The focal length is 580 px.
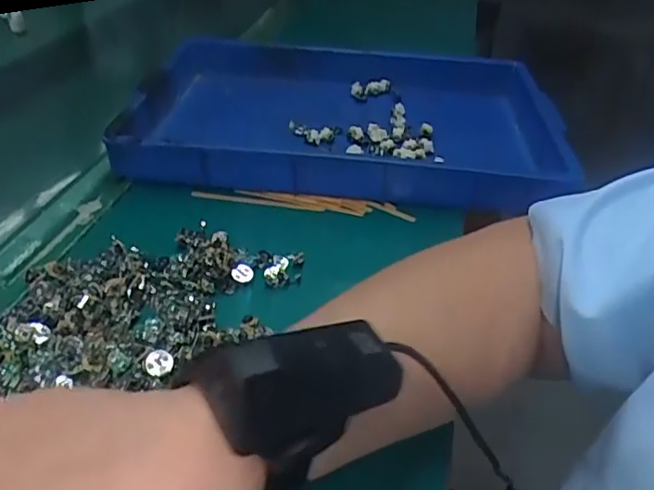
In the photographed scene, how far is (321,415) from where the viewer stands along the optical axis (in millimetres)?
196

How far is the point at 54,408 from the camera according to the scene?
0.225 metres

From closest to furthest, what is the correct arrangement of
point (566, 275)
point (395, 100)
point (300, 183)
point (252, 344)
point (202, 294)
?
point (252, 344)
point (566, 275)
point (202, 294)
point (300, 183)
point (395, 100)

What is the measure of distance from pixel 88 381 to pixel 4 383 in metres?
0.050

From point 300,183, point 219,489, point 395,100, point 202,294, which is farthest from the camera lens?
point 395,100

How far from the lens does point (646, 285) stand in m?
0.245

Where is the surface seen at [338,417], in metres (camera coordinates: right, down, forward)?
(0.004, 0.059, 0.200)

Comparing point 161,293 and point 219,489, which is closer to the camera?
point 219,489

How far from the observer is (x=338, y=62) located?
72.0 cm

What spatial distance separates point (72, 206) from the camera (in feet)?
1.649

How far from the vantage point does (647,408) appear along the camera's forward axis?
25.0 centimetres

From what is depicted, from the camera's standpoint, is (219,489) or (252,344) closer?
(252,344)

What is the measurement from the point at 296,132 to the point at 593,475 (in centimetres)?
43.9

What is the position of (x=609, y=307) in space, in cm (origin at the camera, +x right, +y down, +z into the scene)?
(12.4, 2.7, 25.6)

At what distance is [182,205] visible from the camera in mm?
517

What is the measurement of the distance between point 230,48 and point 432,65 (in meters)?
0.244

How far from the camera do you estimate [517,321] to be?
301 millimetres

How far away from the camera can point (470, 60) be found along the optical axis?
0.702 metres

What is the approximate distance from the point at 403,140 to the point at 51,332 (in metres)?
0.371

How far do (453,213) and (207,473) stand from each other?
0.370 meters

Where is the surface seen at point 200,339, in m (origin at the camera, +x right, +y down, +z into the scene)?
(-0.081, 0.061, 0.375)

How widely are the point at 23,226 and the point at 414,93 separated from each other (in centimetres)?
42.3

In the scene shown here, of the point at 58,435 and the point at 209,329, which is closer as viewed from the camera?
the point at 58,435
